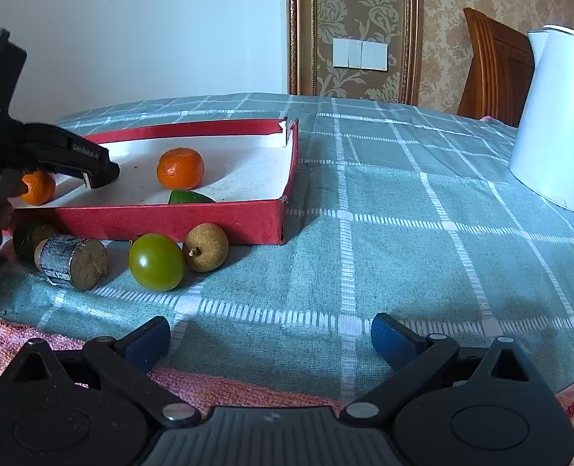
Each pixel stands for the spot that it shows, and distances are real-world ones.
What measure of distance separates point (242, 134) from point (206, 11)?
683 mm

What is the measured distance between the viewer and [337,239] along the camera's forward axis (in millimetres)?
218

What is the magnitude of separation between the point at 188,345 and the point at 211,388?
0.034m

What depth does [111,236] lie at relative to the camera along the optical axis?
20.6cm

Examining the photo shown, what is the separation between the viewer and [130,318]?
15.5cm

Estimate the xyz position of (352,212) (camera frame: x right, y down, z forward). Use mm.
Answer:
(53, -16, 247)

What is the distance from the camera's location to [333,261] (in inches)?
7.83

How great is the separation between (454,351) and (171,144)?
0.361 m

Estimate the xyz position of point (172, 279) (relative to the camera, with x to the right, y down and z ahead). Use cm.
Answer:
(-6.3, 2.6, 16.4)

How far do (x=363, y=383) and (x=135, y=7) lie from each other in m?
1.045

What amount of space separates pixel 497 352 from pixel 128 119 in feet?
2.104

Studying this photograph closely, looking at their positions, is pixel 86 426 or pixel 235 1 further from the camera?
pixel 235 1

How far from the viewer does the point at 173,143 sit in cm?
35.0

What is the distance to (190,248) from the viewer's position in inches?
7.06

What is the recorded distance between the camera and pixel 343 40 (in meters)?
0.765

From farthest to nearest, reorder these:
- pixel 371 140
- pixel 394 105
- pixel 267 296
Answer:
pixel 394 105
pixel 371 140
pixel 267 296

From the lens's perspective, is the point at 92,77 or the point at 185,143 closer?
the point at 185,143

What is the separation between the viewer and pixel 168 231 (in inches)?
7.97

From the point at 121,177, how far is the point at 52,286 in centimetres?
16.4

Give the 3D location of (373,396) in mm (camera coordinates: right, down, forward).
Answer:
(20, 36, 61)

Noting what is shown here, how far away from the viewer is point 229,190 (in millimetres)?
273

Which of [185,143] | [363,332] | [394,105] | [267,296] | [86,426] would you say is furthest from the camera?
[394,105]
